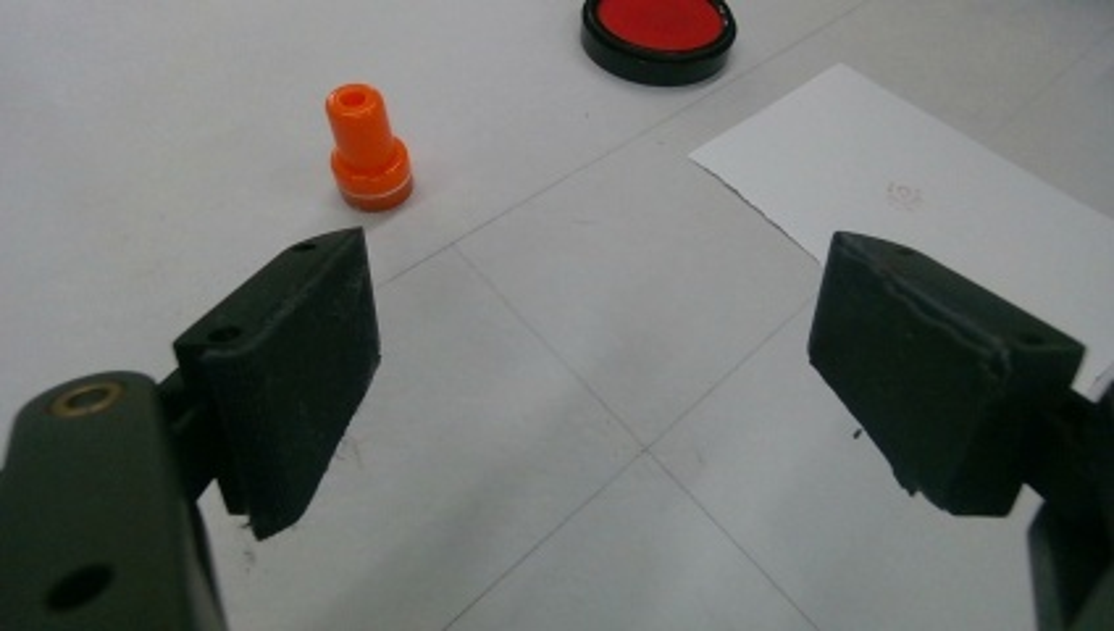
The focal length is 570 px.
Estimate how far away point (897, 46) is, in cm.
27.2
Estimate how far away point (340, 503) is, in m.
0.142
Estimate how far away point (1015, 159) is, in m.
0.232
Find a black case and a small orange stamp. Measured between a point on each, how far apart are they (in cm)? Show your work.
Black case: at (660, 30), depth ≈ 24.5 cm
Small orange stamp: at (366, 148), depth ≈ 18.2 cm
Offset across the image ≈ 12.7 cm
Depth offset = 24.5 - 18.2 = 6.3 cm
Straight-line distance = √(offset across the image² + depth offset²) = √(12.7² + 6.3²) = 14.2 cm
